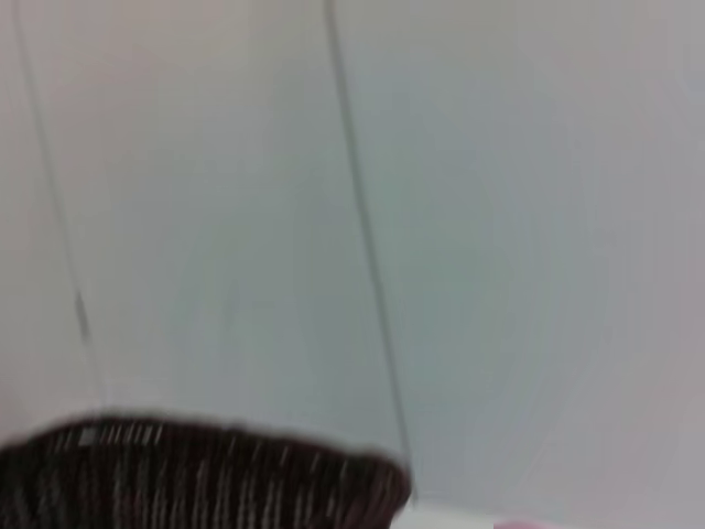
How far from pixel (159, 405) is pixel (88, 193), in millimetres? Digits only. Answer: 220
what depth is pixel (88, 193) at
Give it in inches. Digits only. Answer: 25.8
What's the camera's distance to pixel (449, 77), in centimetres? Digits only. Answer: 41.2
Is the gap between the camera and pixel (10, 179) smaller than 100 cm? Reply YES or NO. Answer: YES
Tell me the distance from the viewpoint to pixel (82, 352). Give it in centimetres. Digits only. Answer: 71.7
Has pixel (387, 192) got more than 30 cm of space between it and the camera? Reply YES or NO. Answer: YES
